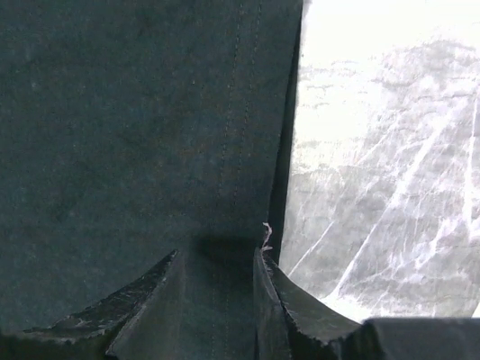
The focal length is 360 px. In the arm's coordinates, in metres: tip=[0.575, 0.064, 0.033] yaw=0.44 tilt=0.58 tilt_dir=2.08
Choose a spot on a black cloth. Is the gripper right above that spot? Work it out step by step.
Black cloth: at (108, 132)
Where the gripper would land: (220, 245)
Error right in the picture: about -0.047 m
Error up in the picture: about 0.051 m
Picture right, in the arm's axes = (cos(yaw), sin(yaw)) = (cos(0.44), sin(0.44)) = (0.905, 0.426)
Picture up, in the arm's axes = (-sin(yaw), cos(yaw)) = (-0.426, 0.905)
Move = error right * picture right + error up * picture up = -0.047 * (0.905, 0.426) + 0.051 * (-0.426, 0.905) = (-0.064, 0.026) m
New position = tip + move = (0.575, 0.064) + (-0.064, 0.026) = (0.511, 0.090) m
Length of the move = sqrt((-0.064)^2 + 0.026^2) = 0.069 m
Lined up (within 0.02 m)? 0.069 >= 0.02, so no
